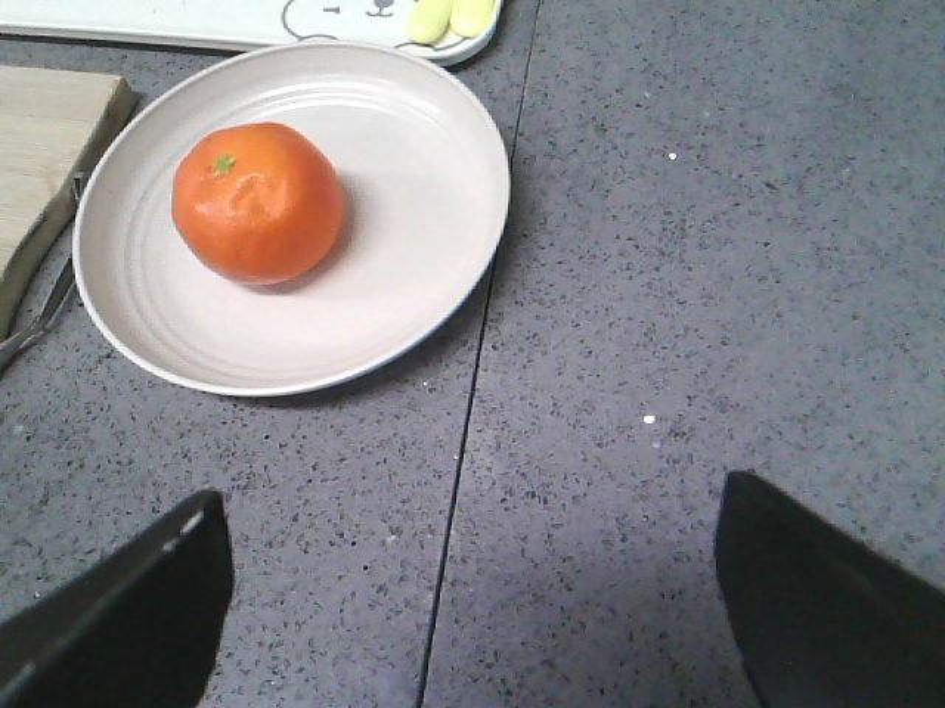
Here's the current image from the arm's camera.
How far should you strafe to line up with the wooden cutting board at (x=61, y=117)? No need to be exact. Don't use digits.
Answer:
left twenty-two centimetres
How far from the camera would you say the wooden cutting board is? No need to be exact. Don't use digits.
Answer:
thirty-nine centimetres
